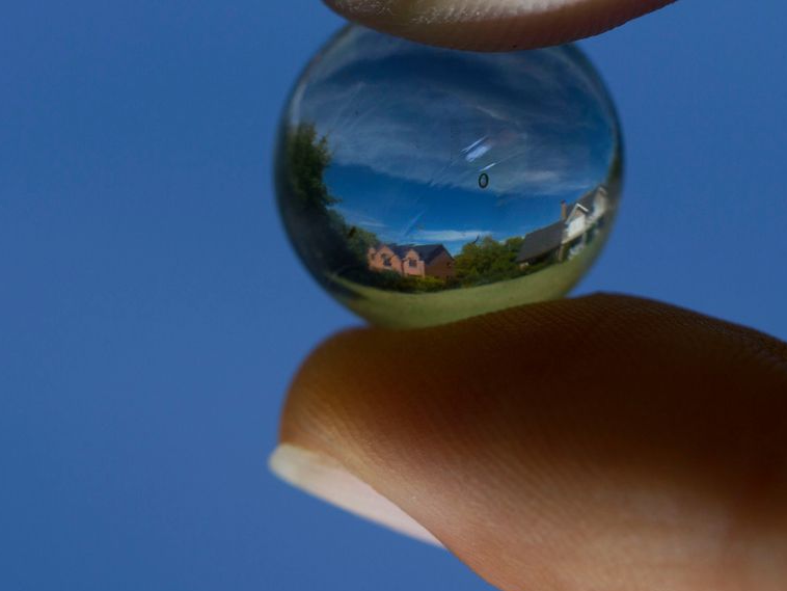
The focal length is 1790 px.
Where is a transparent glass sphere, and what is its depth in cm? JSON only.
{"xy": [446, 176], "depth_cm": 8.1}
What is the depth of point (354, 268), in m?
0.09
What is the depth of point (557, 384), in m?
0.08
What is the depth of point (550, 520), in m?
0.08
